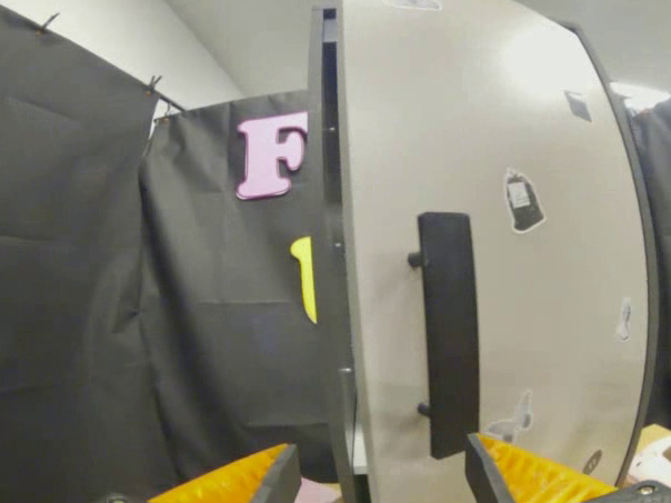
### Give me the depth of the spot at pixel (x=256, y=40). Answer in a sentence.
In camera coordinates, the spot at pixel (x=256, y=40) has a depth of 91.5in.

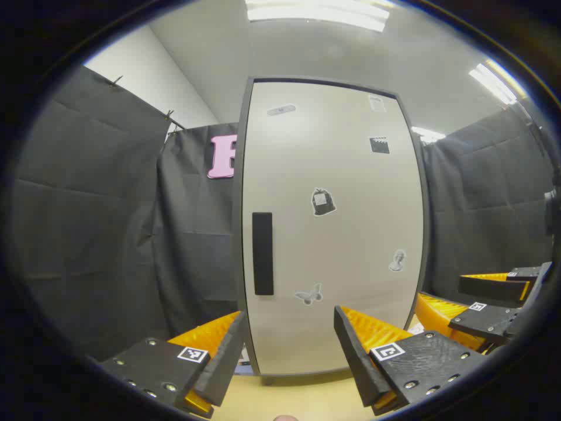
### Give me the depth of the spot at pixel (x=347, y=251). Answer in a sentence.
In camera coordinates, the spot at pixel (x=347, y=251) has a depth of 13.9in.

